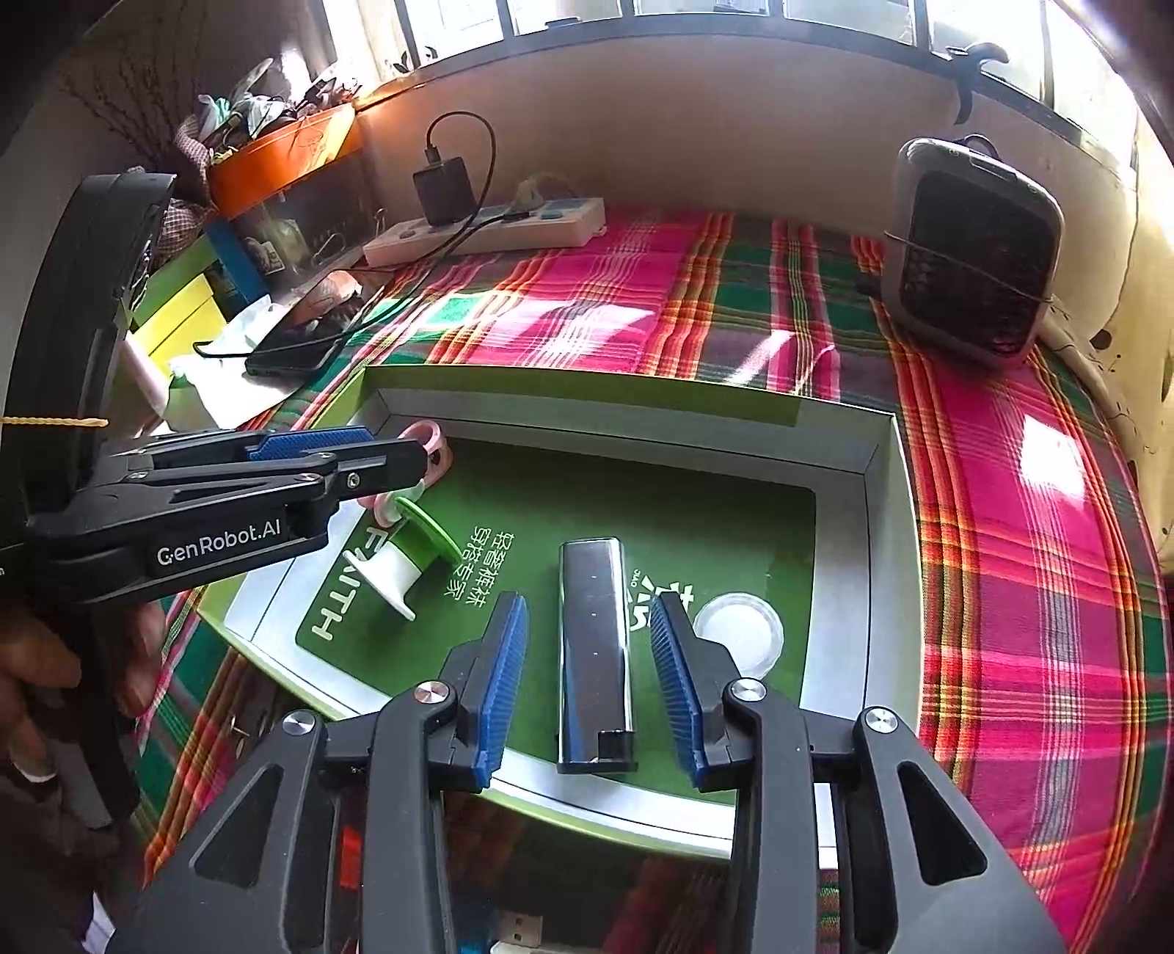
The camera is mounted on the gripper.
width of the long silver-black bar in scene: 0.8in
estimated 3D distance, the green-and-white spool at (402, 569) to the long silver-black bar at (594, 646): 2.7in
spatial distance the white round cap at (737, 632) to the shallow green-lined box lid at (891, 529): 2.6in
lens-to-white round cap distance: 4.7in
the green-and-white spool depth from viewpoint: 5.6in
